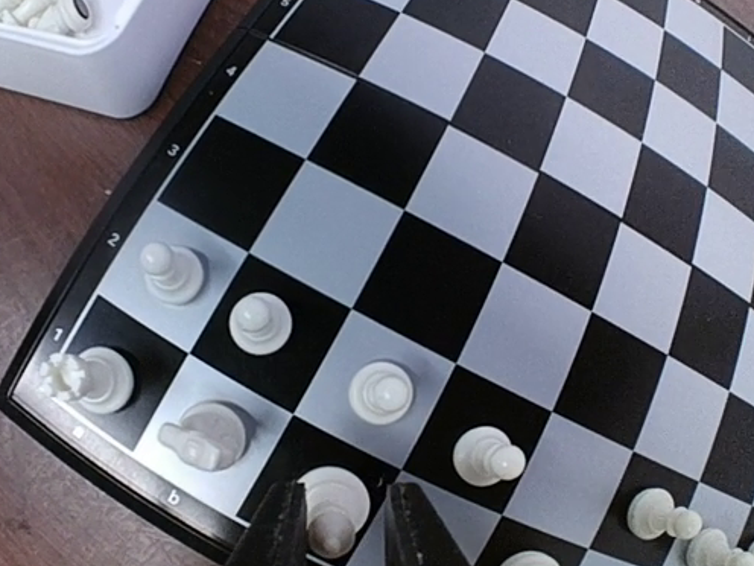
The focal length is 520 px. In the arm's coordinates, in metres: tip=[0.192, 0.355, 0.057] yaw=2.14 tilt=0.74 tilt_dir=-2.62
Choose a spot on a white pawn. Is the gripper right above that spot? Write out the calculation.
White pawn: pixel (652, 516)
Going straight down, the gripper lands at: (341, 485)
Gap right in the picture ≈ 0.089 m
Gap up in the picture ≈ -0.022 m
Picture right, in the arm's axes = (cos(yaw), sin(yaw)) = (cos(2.14), sin(2.14)) = (-0.539, 0.842)
Picture up, in the arm's axes = (-sin(yaw), cos(yaw)) = (-0.842, -0.539)
Move = gap right * picture right + gap up * picture up = 0.089 * (-0.539, 0.842) + (-0.022) * (-0.842, -0.539) = (-0.029, 0.087) m
Target = tip + move = (0.192, 0.355) + (-0.029, 0.087) = (0.163, 0.442) m
Length of the move = sqrt((-0.029)^2 + 0.087^2) = 0.092 m
Lined up (within 0.02 m)? 0.092 >= 0.02, so no
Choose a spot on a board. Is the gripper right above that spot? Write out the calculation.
Board: pixel (514, 174)
Going straight down, the gripper lands at: (341, 485)
Gap right in the picture ≈ 0.053 m
Gap up in the picture ≈ 0.085 m
Picture right, in the arm's axes = (cos(yaw), sin(yaw)) = (cos(2.14), sin(2.14)) = (-0.539, 0.842)
Picture up, in the arm's axes = (-sin(yaw), cos(yaw)) = (-0.842, -0.539)
Move = gap right * picture right + gap up * picture up = 0.053 * (-0.539, 0.842) + 0.085 * (-0.842, -0.539) = (-0.100, -0.001) m
Target = tip + move = (0.192, 0.355) + (-0.100, -0.001) = (0.092, 0.354) m
Length of the move = sqrt((-0.100)^2 + (-0.001)^2) = 0.100 m
Lined up (within 0.02 m)? 0.100 >= 0.02, so no
